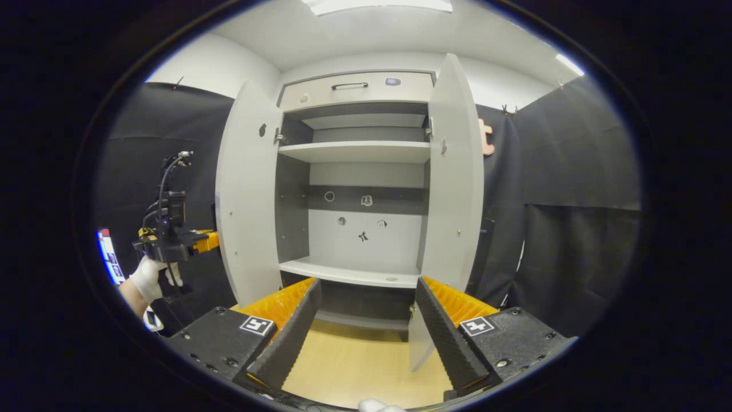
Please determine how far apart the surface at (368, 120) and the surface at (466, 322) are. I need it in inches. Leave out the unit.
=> 21.0
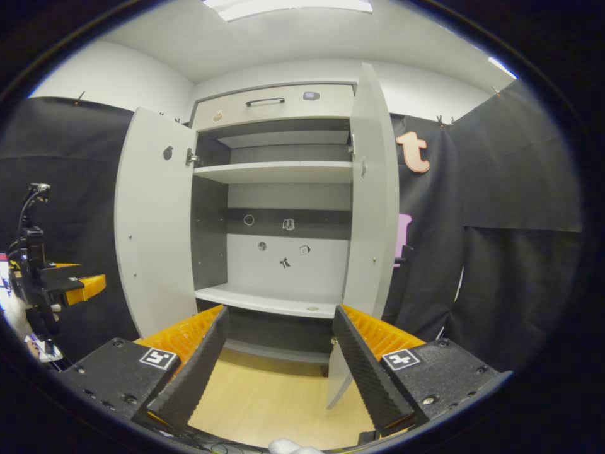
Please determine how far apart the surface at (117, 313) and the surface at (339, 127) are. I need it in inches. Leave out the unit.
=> 40.6
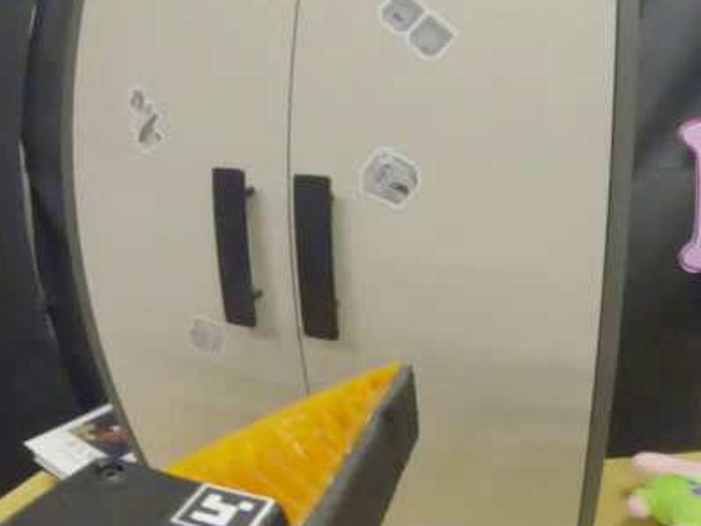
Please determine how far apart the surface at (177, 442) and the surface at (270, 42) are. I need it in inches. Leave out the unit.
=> 19.4
